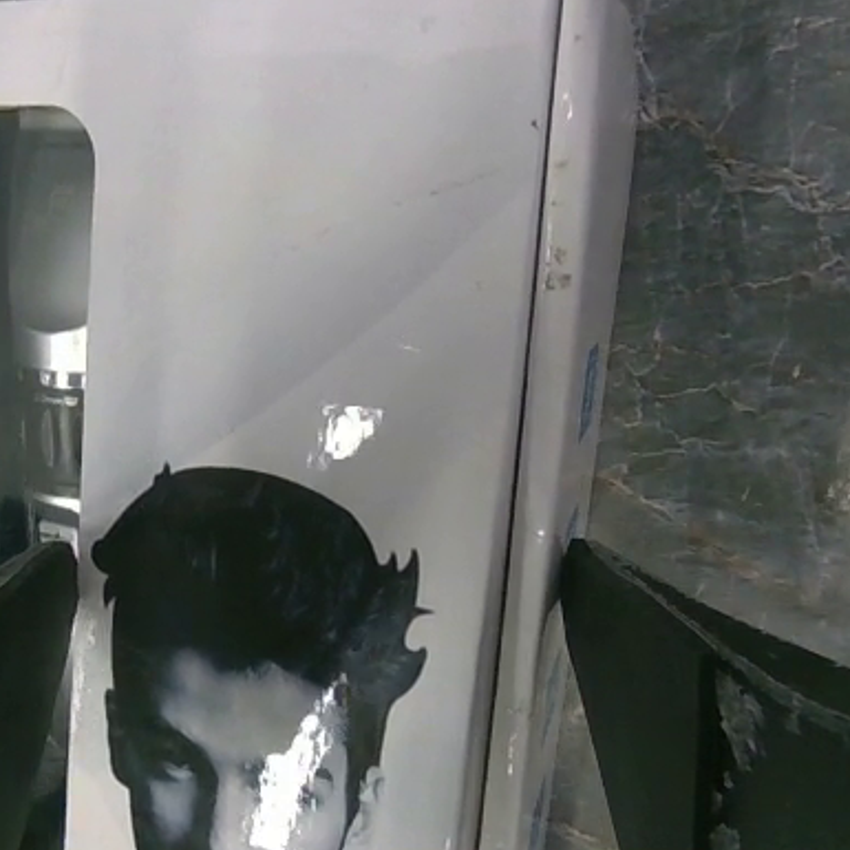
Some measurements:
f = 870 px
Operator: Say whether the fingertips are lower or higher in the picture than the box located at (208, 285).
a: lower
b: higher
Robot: a
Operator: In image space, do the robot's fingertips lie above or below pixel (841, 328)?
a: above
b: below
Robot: b
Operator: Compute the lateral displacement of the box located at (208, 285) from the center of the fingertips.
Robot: Left by 17 millimetres
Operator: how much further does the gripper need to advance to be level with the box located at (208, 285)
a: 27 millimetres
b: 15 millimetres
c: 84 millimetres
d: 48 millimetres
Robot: a
